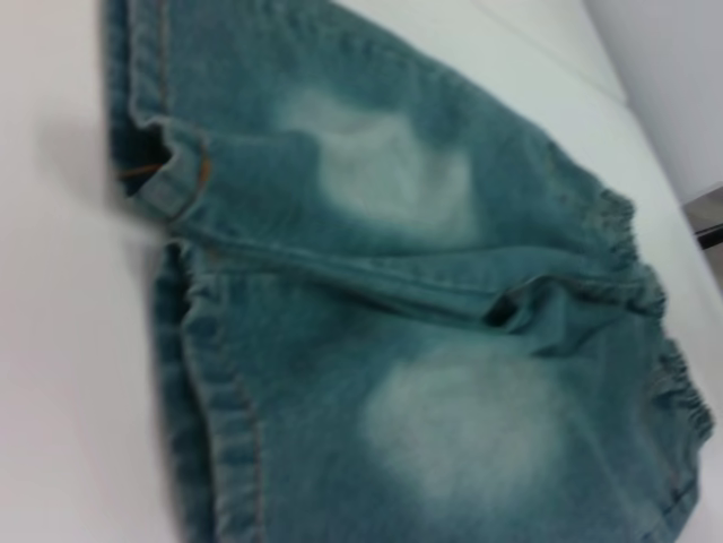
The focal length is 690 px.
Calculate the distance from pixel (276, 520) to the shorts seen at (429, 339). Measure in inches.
around 4.7 inches
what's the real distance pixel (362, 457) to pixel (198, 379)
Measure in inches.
around 3.1 inches
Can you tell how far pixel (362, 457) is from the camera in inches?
around 10.7 inches
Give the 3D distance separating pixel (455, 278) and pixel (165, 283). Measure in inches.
around 6.1 inches
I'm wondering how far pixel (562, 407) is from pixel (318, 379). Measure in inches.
around 7.5 inches
